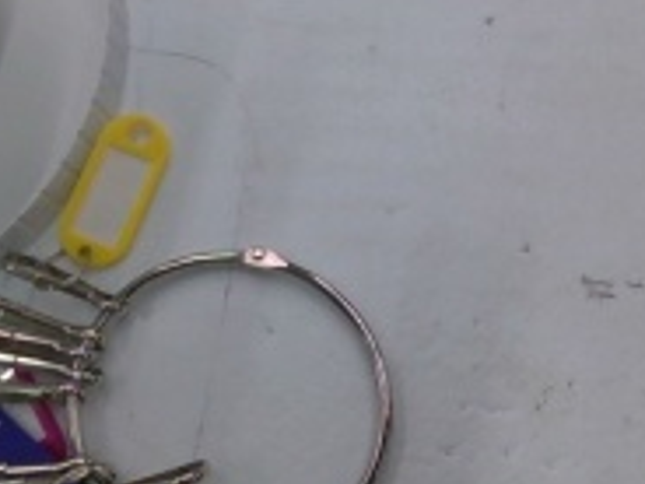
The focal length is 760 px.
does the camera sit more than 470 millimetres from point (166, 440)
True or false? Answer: false
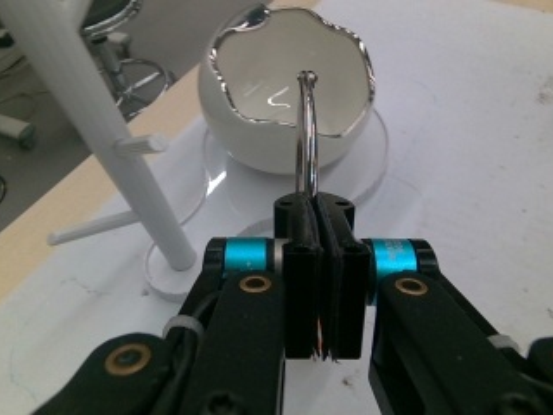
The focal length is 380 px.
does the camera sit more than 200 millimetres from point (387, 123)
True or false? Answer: true
